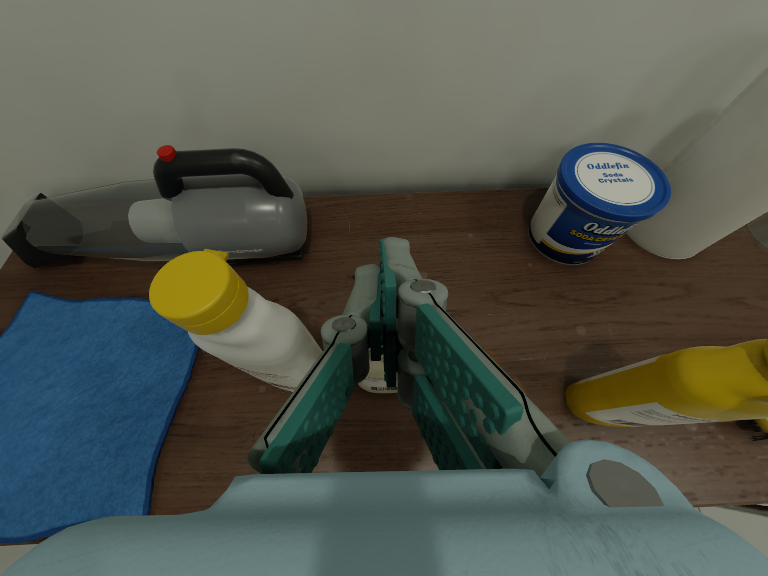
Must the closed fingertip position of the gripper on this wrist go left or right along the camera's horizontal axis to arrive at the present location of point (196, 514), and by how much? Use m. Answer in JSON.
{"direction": "left", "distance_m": 0.022}

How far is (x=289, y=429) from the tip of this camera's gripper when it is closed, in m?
0.076

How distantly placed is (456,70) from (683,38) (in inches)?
9.41

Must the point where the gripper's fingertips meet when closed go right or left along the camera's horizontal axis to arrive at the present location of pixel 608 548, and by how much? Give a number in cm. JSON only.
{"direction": "right", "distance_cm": 2.3}

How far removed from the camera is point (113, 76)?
0.321m

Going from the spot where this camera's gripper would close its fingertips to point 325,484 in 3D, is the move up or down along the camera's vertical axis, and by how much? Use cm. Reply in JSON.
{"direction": "down", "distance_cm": 2.3}

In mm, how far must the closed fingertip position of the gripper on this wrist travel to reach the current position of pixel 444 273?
282

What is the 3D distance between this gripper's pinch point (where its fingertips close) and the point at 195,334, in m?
0.121

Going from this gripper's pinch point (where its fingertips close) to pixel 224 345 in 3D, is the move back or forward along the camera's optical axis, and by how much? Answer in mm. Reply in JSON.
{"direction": "forward", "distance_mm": 54}

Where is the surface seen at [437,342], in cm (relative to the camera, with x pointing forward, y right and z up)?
(7.1, 1.3, -1.3)

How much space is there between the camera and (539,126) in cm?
39.5

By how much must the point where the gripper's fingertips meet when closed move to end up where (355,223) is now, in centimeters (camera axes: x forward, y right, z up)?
(30.9, -4.2, 10.0)

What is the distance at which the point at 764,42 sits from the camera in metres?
0.320

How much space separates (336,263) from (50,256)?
0.366m

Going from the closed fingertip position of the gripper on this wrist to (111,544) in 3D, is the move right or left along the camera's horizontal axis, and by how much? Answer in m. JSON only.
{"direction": "left", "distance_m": 0.028}

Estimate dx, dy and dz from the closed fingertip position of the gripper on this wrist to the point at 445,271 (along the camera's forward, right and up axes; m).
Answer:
(0.270, 0.084, 0.026)

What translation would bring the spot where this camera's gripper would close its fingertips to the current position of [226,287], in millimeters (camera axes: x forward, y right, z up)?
(18, -79, 4)

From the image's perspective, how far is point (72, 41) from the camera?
0.958ft

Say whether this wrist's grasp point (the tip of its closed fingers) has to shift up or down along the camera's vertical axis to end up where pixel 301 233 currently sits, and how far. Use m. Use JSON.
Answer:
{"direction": "up", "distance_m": 0.073}

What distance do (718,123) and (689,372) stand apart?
0.993 feet
